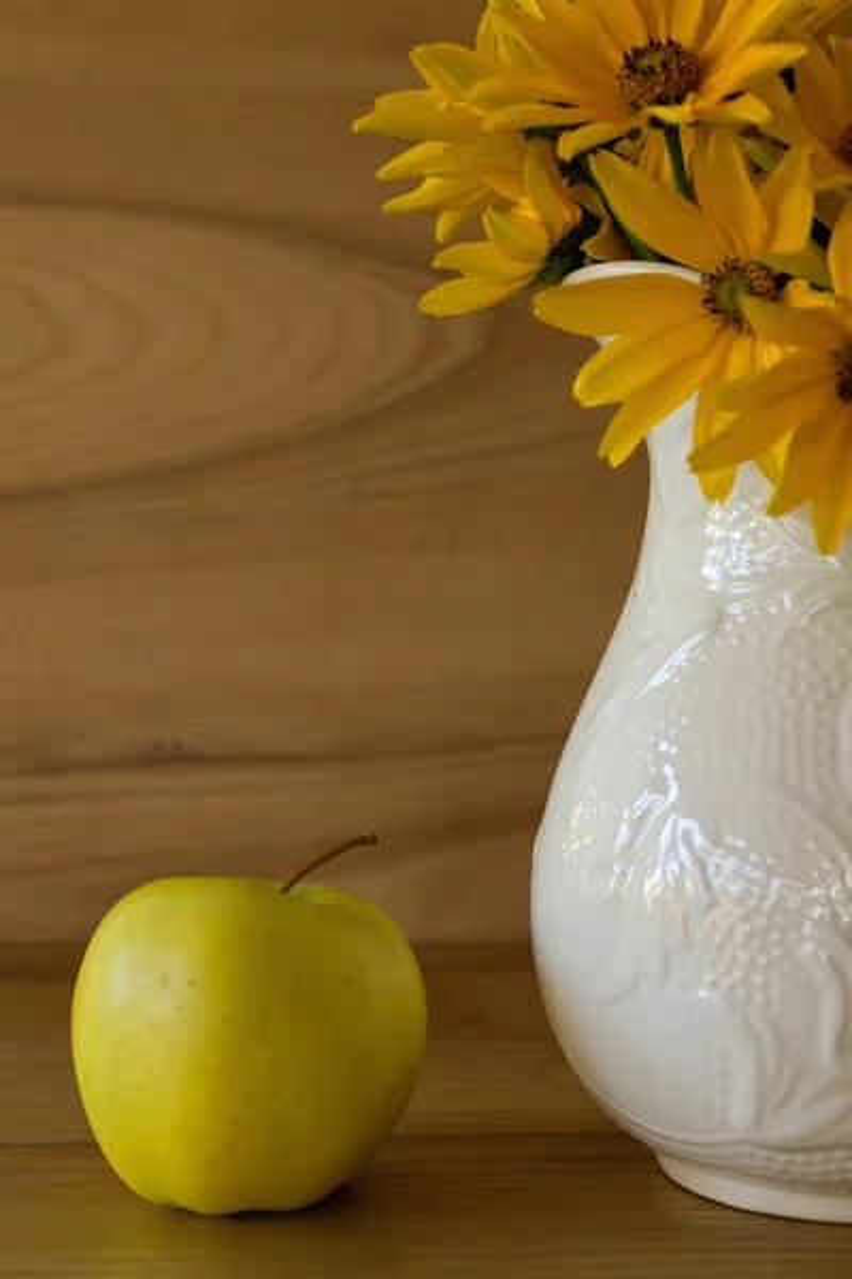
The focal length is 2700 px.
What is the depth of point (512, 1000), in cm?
81.7
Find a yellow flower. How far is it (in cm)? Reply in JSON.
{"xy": [684, 308], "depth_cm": 56.3}
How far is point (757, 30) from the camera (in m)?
0.55
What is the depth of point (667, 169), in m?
0.57
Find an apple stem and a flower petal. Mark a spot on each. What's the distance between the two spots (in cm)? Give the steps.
Apple stem: at (329, 857), depth ~ 65.2 cm
Flower petal: at (620, 305), depth ~ 56.4 cm
Difference in the image plane ~ 13.8 cm
Depth difference = 65.2 - 56.4 = 8.8 cm
Total distance = sqrt(difference in the image plane**2 + depth difference**2) = sqrt(13.8**2 + 8.8**2) = 16.4 cm
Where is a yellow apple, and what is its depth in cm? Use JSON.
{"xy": [243, 1041], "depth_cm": 60.0}
